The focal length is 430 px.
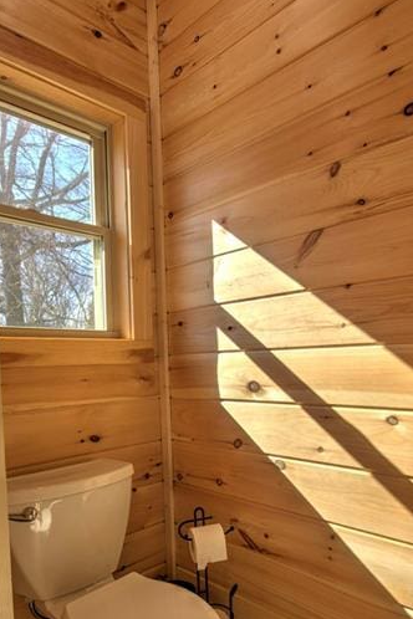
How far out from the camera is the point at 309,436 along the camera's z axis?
129 cm

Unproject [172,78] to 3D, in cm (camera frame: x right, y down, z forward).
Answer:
(-13, -91, 187)

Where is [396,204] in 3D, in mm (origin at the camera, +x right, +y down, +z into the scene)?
(496, -265, 1164)

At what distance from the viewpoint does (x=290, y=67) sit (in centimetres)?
144

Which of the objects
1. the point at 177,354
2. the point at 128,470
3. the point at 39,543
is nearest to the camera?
the point at 39,543

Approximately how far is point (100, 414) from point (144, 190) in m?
0.93

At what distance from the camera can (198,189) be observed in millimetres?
1724

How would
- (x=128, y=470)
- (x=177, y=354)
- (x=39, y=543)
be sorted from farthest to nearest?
1. (x=177, y=354)
2. (x=128, y=470)
3. (x=39, y=543)

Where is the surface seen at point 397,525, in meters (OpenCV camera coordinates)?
(0.51, 0.58, 1.08)

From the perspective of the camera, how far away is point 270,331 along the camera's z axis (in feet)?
4.67

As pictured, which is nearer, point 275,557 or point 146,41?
point 275,557

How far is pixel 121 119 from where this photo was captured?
1.86 m

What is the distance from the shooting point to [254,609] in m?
1.40

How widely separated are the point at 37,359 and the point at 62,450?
329mm

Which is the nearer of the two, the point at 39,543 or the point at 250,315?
the point at 39,543

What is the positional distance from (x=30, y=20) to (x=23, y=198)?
581 millimetres

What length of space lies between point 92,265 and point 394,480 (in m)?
1.34

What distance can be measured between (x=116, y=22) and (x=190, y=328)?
1.24 metres

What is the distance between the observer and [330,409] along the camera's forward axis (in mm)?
1249

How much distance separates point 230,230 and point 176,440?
0.87 metres

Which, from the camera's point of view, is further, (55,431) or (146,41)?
(146,41)

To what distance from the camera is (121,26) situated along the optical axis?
189 cm

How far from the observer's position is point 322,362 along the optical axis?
4.18 feet
